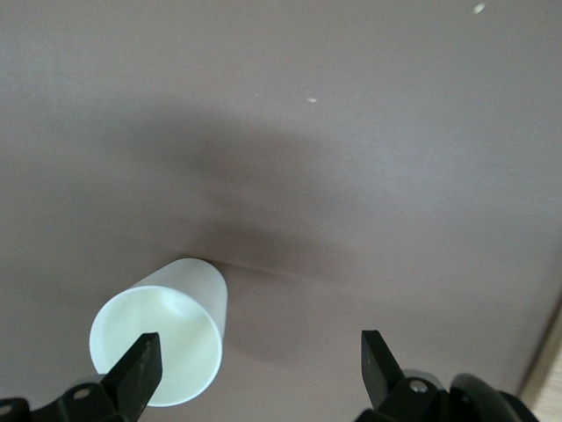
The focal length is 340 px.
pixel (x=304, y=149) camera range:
10in
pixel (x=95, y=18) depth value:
10in
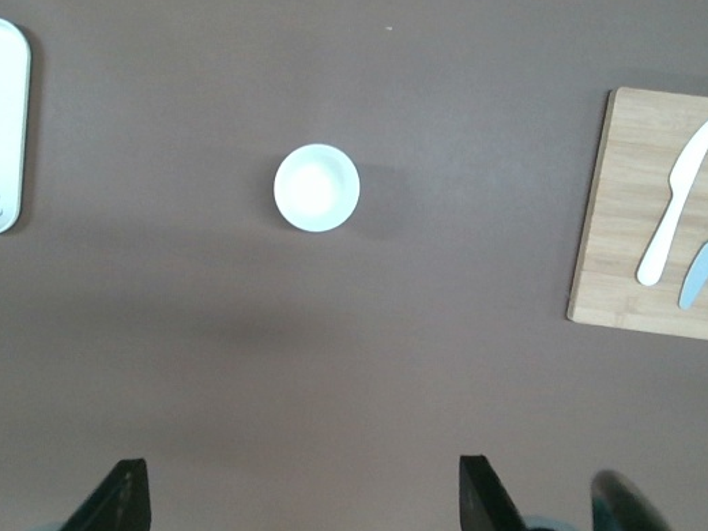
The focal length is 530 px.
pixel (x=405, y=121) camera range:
21in
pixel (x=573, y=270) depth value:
22in
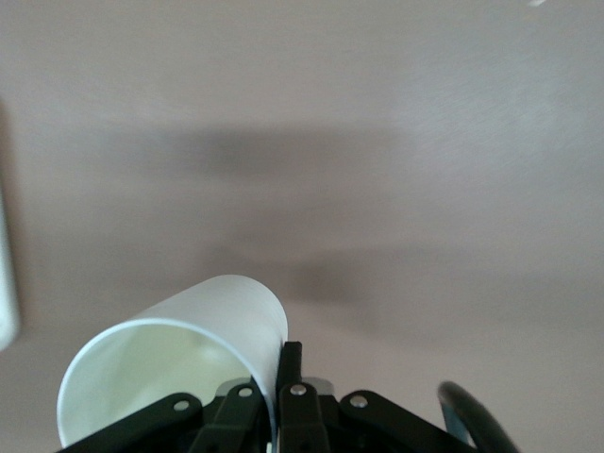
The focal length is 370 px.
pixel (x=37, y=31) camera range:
10in
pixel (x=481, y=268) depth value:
9in
